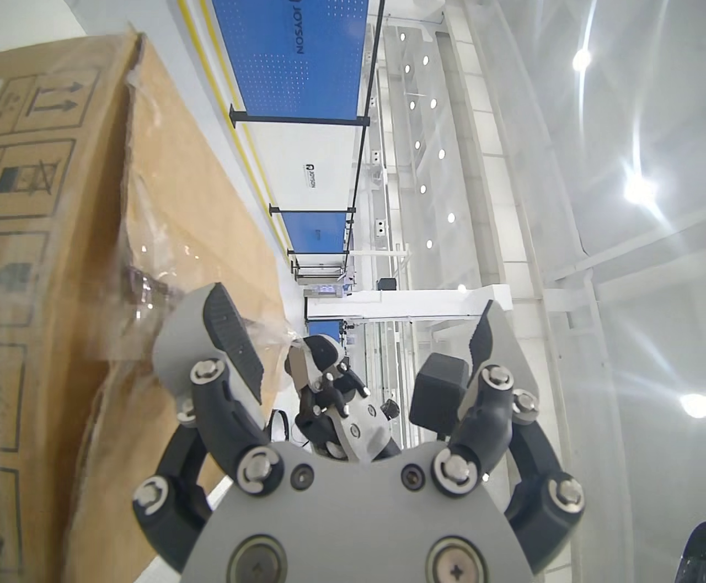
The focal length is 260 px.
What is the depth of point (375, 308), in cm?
712.4
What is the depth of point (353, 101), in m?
2.076
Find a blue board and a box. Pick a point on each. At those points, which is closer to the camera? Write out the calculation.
Blue board: pixel (295, 55), depth ~ 173.1 cm
Box: pixel (135, 157), depth ~ 11.3 cm
Compare the depths: 11.3 < 173.1
Answer: box
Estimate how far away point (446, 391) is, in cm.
17.1
